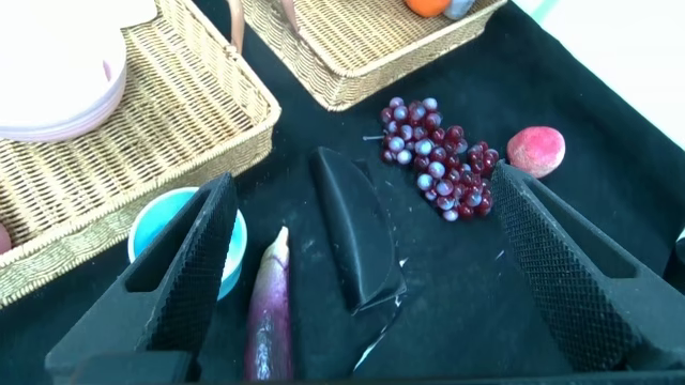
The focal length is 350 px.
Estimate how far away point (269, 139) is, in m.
0.372
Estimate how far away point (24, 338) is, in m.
0.269
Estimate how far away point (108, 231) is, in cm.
29.0
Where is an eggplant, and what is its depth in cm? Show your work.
Location: (268, 310)
Endpoints: (250, 304), (288, 303)
Size in the image = √((288 - 250)² + (304 - 303)²) = 38 px
True size ≈ 3.3 cm
Depth = focal length × true size / size in the image = 350 × 3.3 / 38 = 30.4 cm
